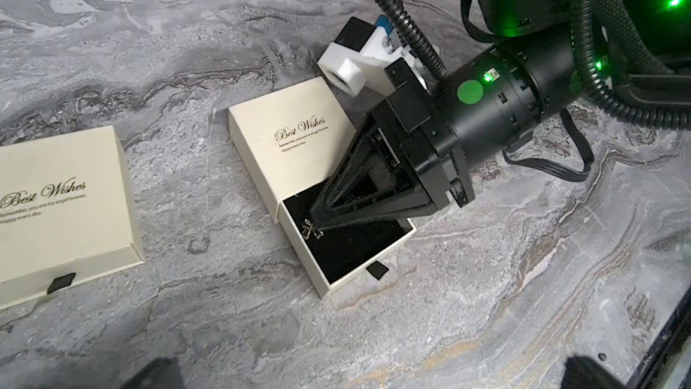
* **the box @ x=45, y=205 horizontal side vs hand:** left
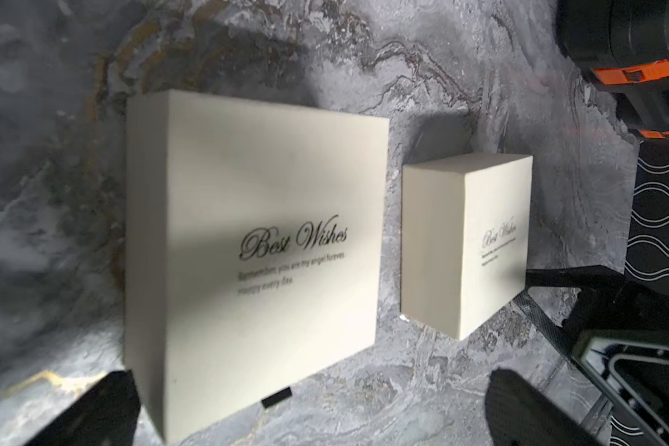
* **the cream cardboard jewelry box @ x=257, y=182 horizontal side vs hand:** left
